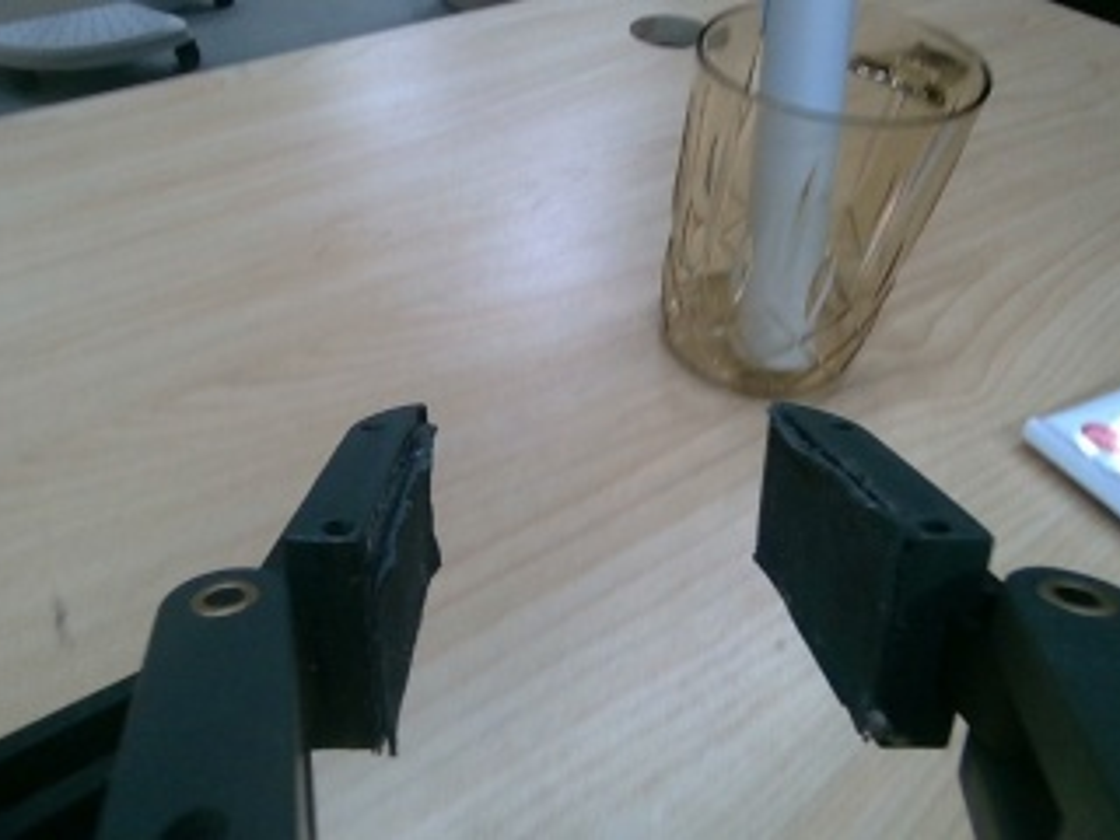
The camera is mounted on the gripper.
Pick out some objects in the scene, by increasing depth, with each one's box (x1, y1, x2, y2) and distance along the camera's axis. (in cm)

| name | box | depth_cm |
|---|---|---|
| white stick | [738, 0, 854, 371] | 20.9 |
| amber plastic cup | [662, 4, 990, 396] | 23.3 |

